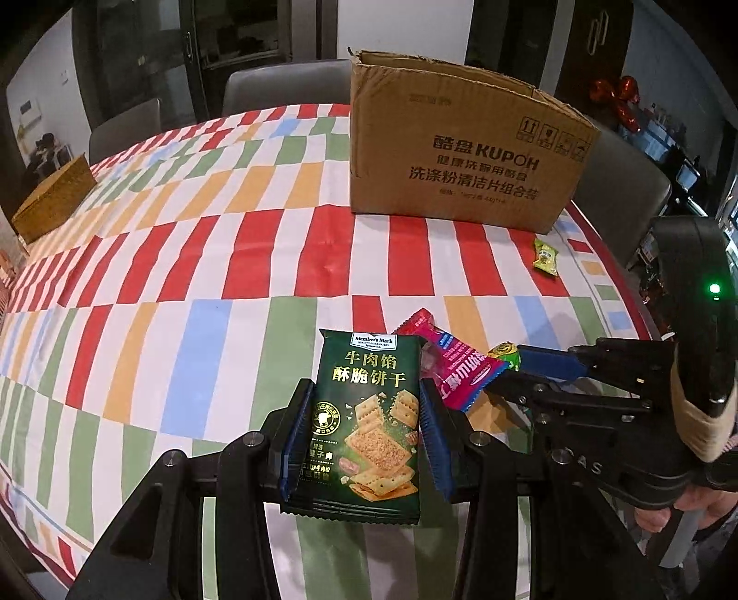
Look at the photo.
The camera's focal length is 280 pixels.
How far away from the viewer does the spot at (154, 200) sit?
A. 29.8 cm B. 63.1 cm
A. 29.8 cm
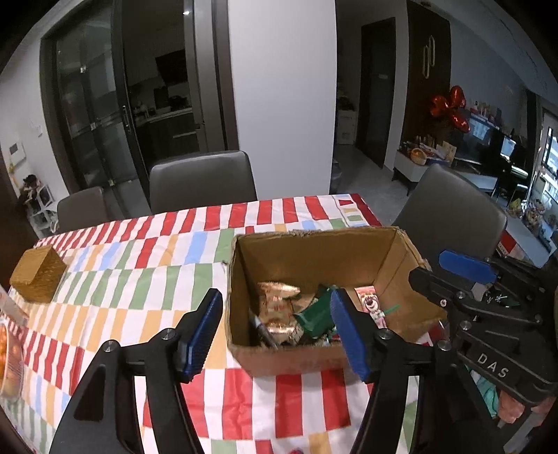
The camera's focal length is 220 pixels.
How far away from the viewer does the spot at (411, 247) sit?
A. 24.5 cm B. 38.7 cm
A. 24.5 cm
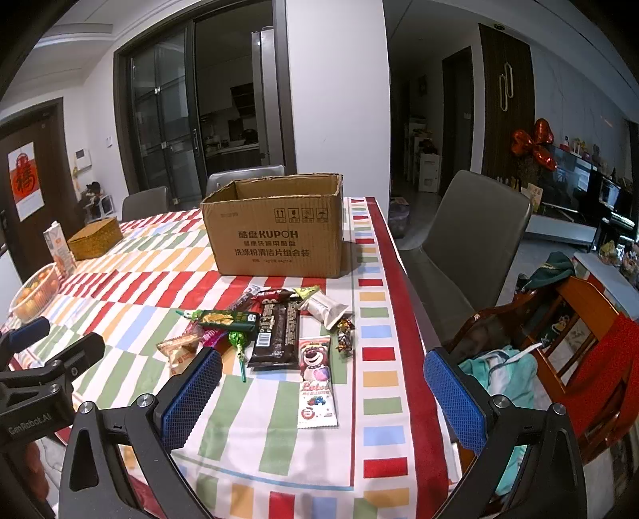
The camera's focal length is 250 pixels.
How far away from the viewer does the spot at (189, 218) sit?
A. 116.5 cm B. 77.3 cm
B. 77.3 cm
